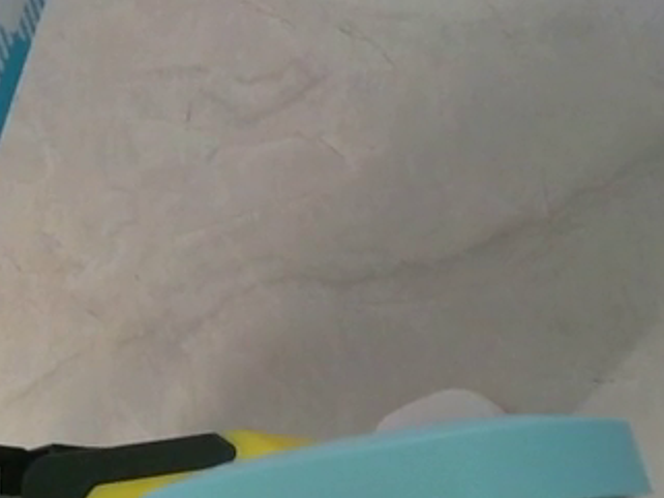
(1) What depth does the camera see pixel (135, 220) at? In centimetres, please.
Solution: Maybe 51.6 cm.
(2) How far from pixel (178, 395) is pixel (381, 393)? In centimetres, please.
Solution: About 13.1 cm apart.
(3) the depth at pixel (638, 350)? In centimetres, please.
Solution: The camera is 31.7 cm from pixel (638, 350).
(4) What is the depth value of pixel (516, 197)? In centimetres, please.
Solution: Its depth is about 36.8 cm.
